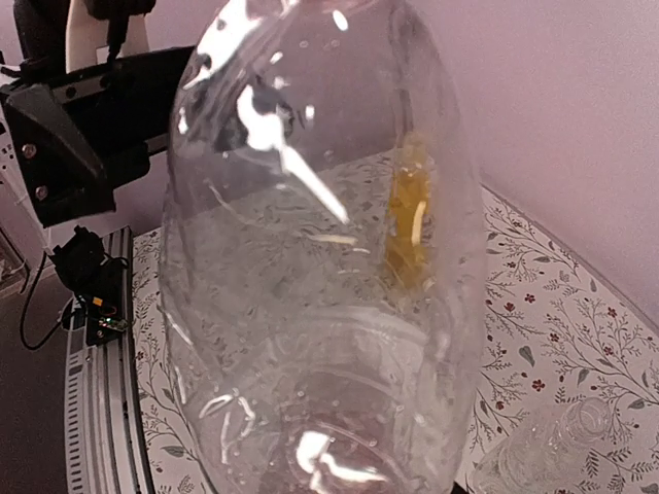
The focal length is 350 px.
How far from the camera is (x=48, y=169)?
0.117 metres

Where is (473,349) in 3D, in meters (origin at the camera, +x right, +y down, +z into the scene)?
(0.181, 0.133, 0.409)

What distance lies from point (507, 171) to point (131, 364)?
743 mm

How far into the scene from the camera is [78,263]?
44.2cm

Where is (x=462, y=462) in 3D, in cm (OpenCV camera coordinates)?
(14.2, 23.4, 31.0)

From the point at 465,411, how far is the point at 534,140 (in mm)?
465

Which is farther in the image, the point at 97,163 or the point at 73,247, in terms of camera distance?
the point at 73,247

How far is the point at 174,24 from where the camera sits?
0.514 metres

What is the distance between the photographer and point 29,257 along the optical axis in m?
0.603

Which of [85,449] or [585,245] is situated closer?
[85,449]

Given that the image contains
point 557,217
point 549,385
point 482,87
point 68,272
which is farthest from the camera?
point 482,87

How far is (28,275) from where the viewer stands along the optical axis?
1.966 feet

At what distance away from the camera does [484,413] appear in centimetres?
34.8

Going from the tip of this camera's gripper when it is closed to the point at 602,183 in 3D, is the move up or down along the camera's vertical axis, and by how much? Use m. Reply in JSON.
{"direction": "up", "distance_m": 0.149}

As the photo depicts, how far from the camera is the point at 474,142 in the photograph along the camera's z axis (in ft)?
2.245

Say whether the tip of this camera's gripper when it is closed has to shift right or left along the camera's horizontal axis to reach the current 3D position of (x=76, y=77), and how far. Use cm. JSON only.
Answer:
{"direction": "left", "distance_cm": 13.0}

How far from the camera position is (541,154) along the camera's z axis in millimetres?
533

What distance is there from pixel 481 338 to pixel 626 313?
0.858 ft

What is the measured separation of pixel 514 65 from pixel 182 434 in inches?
29.83

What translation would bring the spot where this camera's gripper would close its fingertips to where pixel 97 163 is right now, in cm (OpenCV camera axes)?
(-7.8, -7.9, 0.2)

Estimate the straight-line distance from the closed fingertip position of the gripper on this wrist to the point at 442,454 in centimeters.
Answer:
30.1

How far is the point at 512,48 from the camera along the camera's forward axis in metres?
0.490

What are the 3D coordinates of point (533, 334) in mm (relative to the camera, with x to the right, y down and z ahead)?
(277, 122, 413)

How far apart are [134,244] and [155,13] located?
458 millimetres

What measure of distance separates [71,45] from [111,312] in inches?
17.91

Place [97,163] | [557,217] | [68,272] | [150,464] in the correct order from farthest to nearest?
1. [557,217]
2. [68,272]
3. [150,464]
4. [97,163]
